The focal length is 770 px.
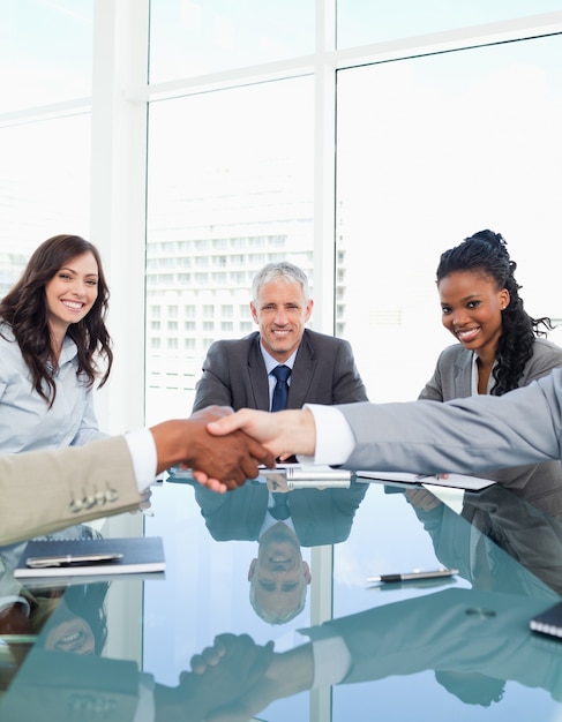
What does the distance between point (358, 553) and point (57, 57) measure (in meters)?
5.16

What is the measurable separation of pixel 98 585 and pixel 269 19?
436 cm

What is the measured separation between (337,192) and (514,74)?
1181mm

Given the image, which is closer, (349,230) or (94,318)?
(94,318)

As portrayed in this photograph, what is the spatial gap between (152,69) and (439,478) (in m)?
3.93

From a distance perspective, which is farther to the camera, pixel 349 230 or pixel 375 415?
pixel 349 230

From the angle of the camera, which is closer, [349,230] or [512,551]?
[512,551]

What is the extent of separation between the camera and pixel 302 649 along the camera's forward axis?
3.45 ft

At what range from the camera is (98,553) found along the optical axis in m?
1.44

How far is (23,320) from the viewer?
2.93 metres

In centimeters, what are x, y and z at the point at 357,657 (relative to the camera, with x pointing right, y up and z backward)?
(10, -40, -103)

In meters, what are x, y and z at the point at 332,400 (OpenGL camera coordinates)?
(0.22, -0.17, -3.32)

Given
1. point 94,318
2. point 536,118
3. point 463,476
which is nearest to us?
point 463,476

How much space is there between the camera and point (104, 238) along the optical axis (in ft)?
17.2

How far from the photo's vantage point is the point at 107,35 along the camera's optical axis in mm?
5145

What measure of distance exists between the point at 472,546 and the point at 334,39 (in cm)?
378

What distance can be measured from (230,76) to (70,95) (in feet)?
4.61

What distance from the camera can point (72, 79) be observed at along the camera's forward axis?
5574 millimetres

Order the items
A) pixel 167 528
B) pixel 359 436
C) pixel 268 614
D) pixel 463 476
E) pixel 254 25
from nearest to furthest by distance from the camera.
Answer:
pixel 268 614
pixel 359 436
pixel 167 528
pixel 463 476
pixel 254 25

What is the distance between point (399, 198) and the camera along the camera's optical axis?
450 cm

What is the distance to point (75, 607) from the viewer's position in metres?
1.20

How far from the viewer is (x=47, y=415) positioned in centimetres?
280

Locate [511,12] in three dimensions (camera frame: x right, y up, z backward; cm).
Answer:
(123, 186, -412)
